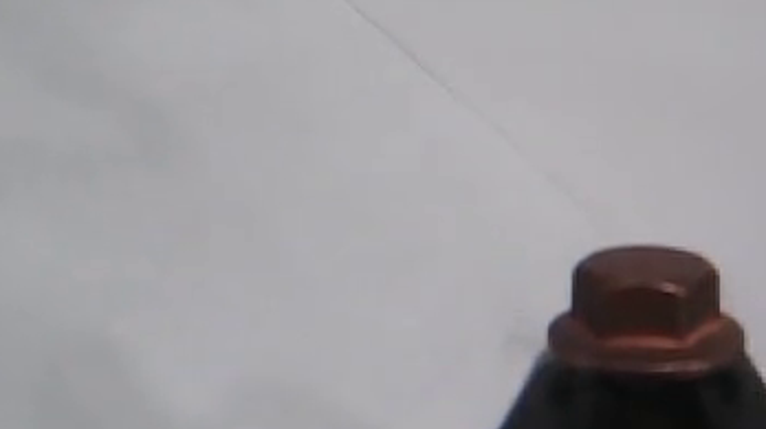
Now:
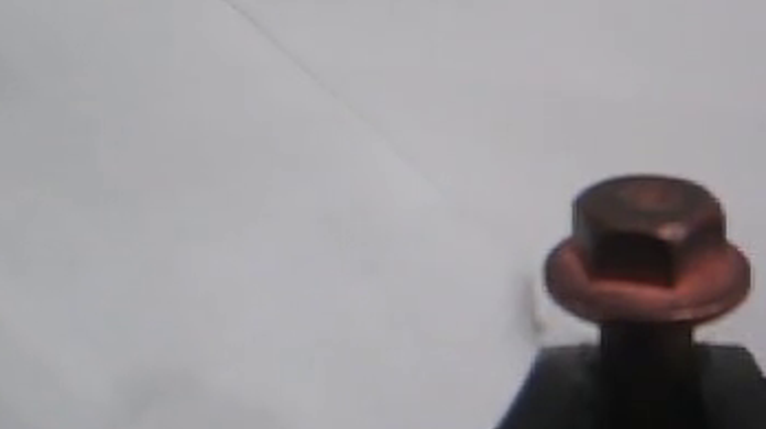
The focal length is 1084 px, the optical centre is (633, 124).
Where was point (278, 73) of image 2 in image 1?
[416, 97]
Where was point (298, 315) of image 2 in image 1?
[450, 375]
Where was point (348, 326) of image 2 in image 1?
[499, 383]
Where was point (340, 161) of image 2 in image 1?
[480, 192]
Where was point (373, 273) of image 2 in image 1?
[519, 320]
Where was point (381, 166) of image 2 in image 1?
[520, 193]
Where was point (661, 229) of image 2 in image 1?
moved
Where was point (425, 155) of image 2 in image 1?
[563, 179]
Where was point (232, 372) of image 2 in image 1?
out of view
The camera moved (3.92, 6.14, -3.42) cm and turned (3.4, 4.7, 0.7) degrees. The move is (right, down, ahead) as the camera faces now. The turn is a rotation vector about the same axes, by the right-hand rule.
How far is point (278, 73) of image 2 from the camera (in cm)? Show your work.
Match in image 1: (416, 97)
Lens distortion: small
Without the rotation = (416, 97) rotated by (-3.4, -4.7, -0.7) degrees = (322, 165)
Disparity in y = 165 − 73 = 92 px
Pixels from centre = 165 − 124 = 41 px
Depth = (focal length × move down − pixels from centre × move ahead) ÷ disparity = (1084 × 6.14 − 41 × (-3.42)) ÷ 92 = (6655.76 − (-140.22)) ÷ 92 = 6795.98 ÷ 92 = 73.9 cm
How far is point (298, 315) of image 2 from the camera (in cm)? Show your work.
Match in image 1: (450, 375)
Lens distortion: small
Without the rotation = (450, 375) rotated by (-3.4, -4.7, -0.7) degrees = (357, 452)
Disparity in y = 452 − 315 = 137 px
Pixels from centre = 452 − 124 = 328 px
Depth = (focal length × move down − pixels from centre × move ahead) ÷ disparity = (1084 × 6.14 − 328 × (-3.42)) ÷ 137 = (6655.76 − (-1121.76)) ÷ 137 = 7777.52 ÷ 137 = 56.8 cm
